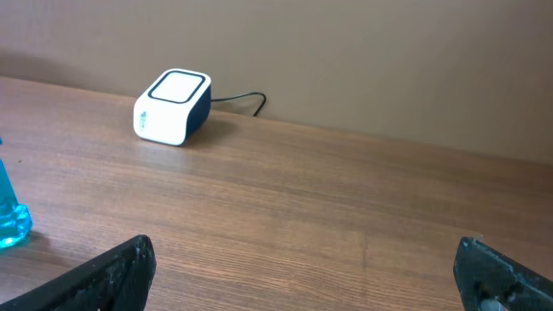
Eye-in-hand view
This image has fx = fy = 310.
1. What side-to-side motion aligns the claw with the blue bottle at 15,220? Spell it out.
Left: twenty-seven centimetres.
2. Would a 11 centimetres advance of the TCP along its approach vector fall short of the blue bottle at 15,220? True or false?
True.
